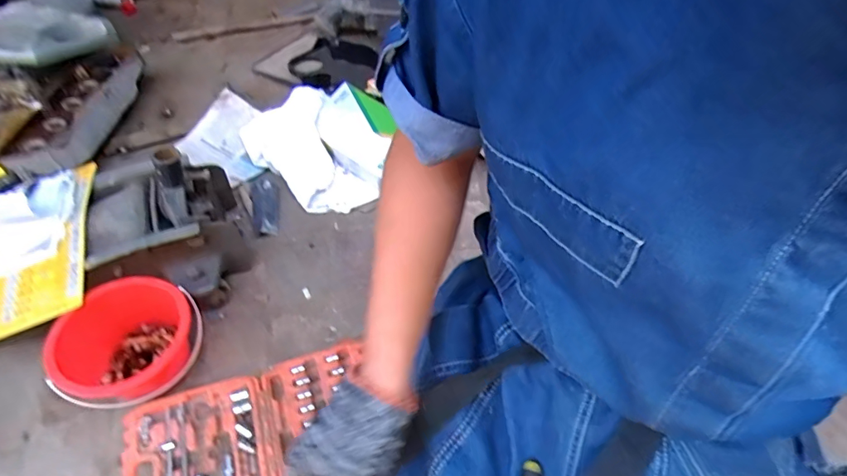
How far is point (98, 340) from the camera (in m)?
0.642
